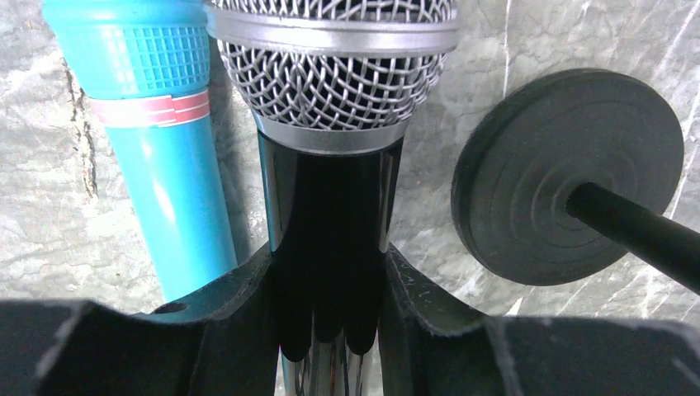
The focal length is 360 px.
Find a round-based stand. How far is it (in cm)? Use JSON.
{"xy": [570, 173], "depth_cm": 15.7}
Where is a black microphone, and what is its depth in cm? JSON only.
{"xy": [330, 190], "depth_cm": 8.5}
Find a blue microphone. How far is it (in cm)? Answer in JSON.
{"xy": [168, 157], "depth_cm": 12.1}
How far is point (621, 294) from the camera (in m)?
0.216
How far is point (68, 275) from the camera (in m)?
0.173
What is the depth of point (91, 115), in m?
0.145
